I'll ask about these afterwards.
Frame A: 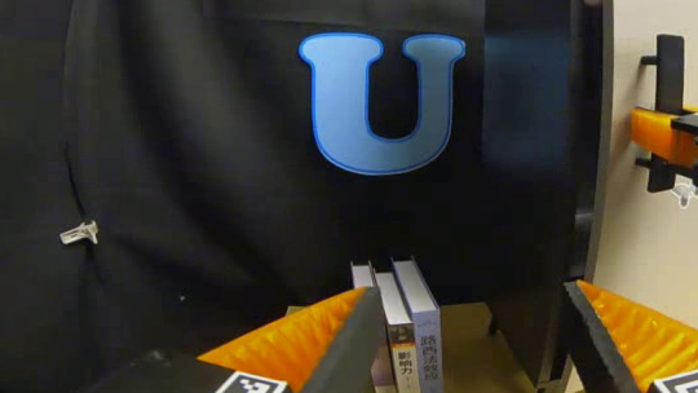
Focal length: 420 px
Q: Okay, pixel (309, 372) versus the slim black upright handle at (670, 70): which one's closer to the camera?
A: pixel (309, 372)
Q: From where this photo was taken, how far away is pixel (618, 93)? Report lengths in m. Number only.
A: 0.279
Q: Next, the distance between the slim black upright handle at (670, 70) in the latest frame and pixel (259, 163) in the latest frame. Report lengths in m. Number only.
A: 0.707
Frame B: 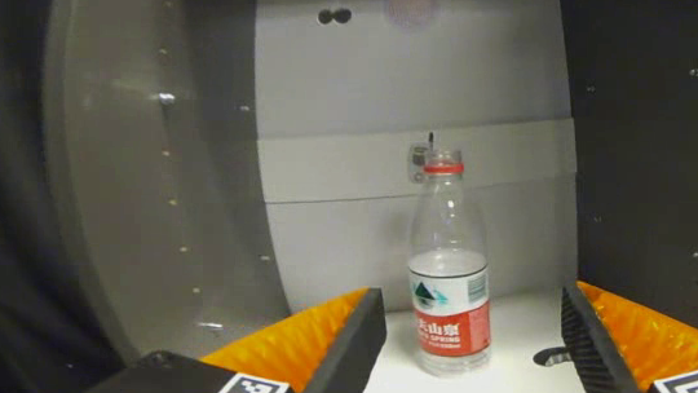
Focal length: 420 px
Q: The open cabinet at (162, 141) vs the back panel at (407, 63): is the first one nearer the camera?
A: yes
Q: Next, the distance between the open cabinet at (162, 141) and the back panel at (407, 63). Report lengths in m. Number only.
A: 0.290
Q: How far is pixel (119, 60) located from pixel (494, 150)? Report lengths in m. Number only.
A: 0.377
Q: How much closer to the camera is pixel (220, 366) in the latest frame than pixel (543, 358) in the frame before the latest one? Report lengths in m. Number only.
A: 0.332
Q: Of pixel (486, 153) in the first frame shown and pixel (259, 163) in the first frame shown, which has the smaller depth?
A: pixel (486, 153) in the first frame shown
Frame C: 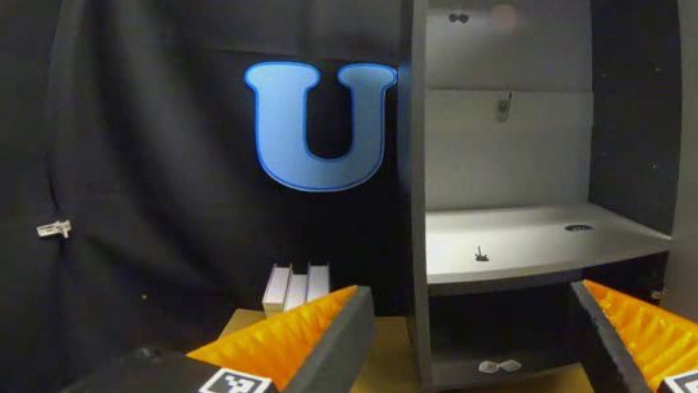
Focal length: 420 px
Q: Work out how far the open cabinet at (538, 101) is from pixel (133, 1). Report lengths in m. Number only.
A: 0.922
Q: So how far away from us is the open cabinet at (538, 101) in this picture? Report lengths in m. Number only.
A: 0.671
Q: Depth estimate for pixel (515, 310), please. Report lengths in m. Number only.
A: 0.702
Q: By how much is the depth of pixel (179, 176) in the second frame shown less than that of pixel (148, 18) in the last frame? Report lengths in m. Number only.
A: 0.541
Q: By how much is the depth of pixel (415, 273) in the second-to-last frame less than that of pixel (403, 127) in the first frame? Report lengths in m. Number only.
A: 0.446
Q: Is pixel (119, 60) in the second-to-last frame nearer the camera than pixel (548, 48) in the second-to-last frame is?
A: yes
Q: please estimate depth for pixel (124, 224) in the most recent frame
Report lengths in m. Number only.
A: 0.932
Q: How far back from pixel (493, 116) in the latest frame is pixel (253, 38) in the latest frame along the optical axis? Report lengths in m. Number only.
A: 0.121
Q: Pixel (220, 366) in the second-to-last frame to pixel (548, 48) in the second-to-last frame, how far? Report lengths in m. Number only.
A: 0.472
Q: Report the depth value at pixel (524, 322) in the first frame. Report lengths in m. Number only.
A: 0.504
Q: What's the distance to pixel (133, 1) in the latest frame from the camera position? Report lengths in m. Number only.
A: 0.776
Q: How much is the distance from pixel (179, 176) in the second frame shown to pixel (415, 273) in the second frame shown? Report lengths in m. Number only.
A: 0.192
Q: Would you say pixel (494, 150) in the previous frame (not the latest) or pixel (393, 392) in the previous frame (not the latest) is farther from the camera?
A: pixel (494, 150) in the previous frame (not the latest)
